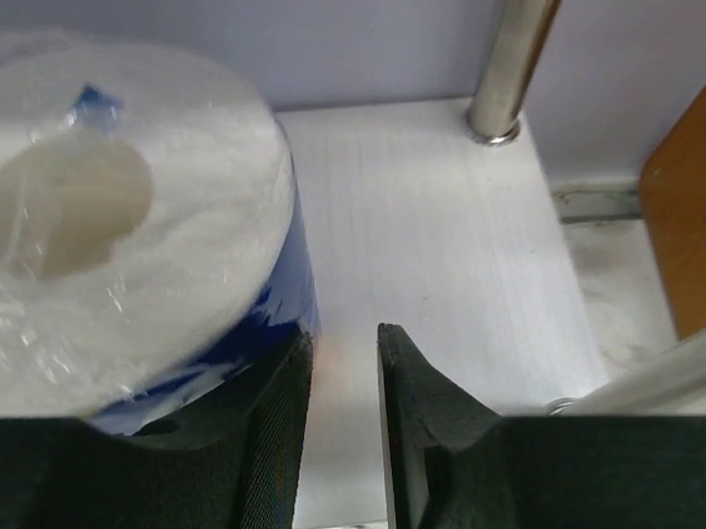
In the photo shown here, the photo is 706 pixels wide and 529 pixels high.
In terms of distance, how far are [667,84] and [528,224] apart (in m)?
0.111

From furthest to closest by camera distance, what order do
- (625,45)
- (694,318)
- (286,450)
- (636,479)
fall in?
1. (694,318)
2. (625,45)
3. (286,450)
4. (636,479)

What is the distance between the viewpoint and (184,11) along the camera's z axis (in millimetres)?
208

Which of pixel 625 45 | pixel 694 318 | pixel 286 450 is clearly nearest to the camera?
pixel 286 450

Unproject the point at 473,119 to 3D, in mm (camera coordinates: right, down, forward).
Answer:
(60, -72, 243)

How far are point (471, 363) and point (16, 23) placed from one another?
0.774 ft

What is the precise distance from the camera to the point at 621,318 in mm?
269

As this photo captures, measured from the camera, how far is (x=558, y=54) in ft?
0.755

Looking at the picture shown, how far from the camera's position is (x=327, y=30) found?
0.219 meters

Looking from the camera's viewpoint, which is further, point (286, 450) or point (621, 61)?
point (621, 61)

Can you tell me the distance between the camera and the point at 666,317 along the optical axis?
26.8 cm

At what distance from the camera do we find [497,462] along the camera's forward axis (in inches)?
1.28

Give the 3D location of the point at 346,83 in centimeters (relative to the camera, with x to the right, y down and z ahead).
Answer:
(-0.3, -9.0, 24.6)

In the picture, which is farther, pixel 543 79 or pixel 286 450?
pixel 543 79

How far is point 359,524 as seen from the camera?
175 millimetres

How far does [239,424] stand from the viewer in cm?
7.4

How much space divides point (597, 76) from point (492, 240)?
10.3 centimetres

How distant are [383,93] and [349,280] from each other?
0.104 metres

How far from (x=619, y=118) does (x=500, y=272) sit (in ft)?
0.425

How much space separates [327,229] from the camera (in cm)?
22.7

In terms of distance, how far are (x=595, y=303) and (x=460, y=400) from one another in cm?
22.3

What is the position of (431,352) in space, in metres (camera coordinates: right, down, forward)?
(0.032, 0.036, 0.199)
